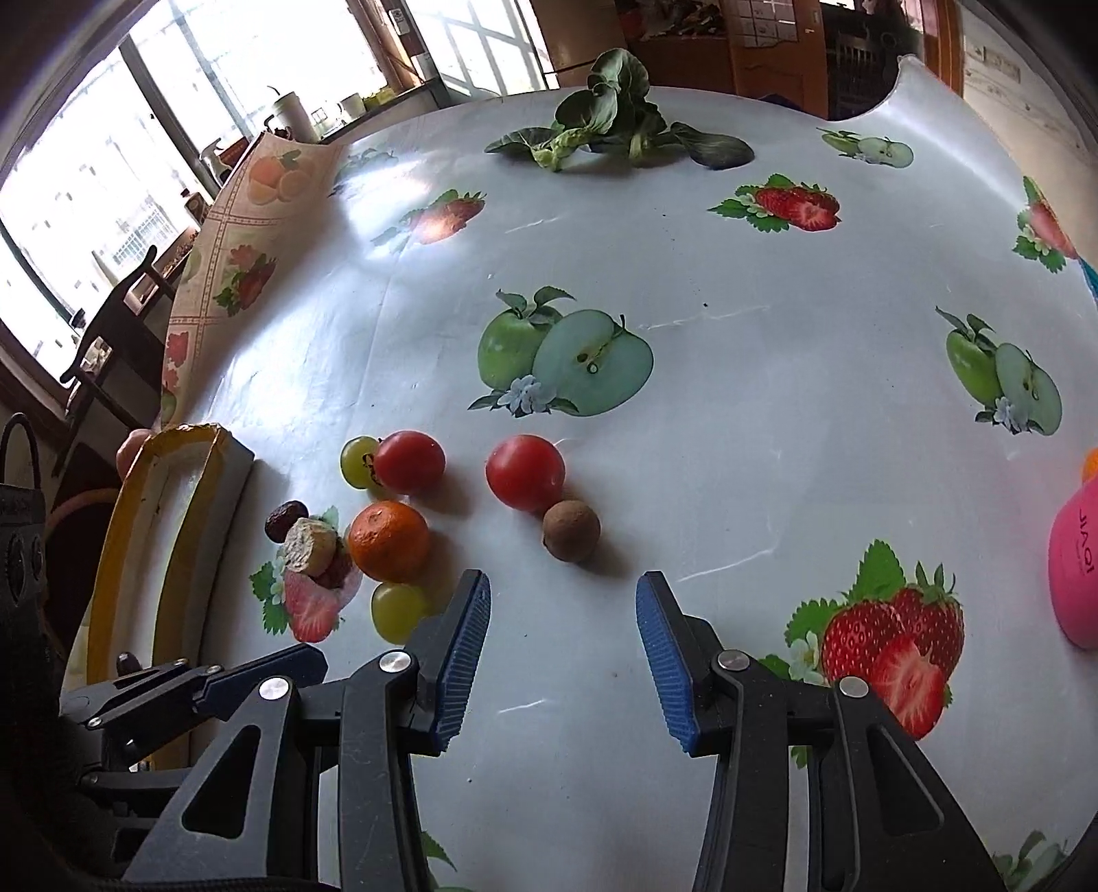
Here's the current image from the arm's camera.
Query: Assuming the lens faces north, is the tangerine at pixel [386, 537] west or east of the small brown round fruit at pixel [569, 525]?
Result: west
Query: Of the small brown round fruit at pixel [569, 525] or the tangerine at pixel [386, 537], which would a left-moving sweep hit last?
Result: the tangerine
